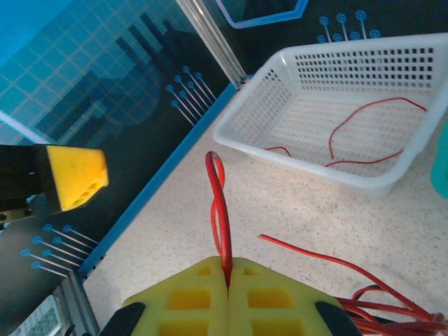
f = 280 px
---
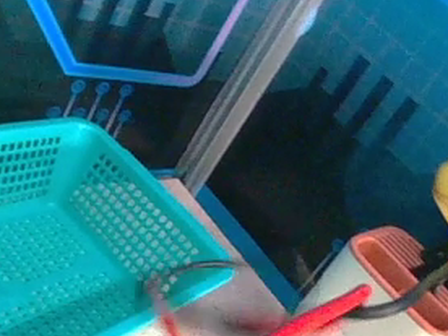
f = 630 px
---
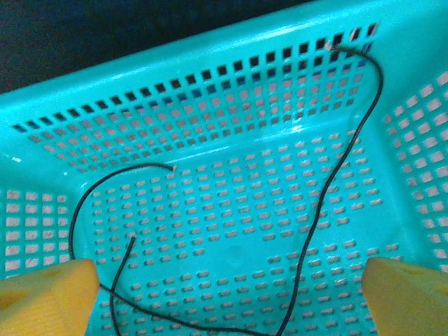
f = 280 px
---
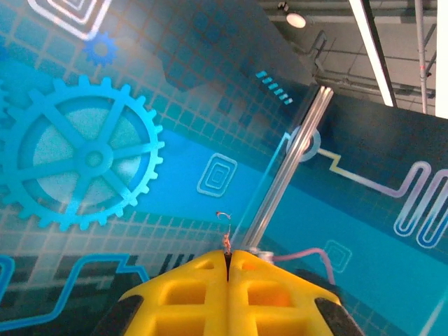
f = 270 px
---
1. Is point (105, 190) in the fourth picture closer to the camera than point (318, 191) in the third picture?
nope
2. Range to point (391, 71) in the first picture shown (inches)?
17.8 inches
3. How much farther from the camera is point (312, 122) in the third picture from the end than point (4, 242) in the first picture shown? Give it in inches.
10.3 inches
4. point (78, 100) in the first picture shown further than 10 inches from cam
yep
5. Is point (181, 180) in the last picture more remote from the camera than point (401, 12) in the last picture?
nope
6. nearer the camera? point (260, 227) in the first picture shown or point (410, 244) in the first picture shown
point (410, 244) in the first picture shown
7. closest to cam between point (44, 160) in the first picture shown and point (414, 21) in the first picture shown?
point (44, 160) in the first picture shown
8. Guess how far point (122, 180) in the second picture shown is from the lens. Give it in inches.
28.3 inches
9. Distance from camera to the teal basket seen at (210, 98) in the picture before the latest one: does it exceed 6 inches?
yep
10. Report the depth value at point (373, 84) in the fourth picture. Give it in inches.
135.1 inches
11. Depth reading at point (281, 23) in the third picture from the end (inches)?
34.0 inches
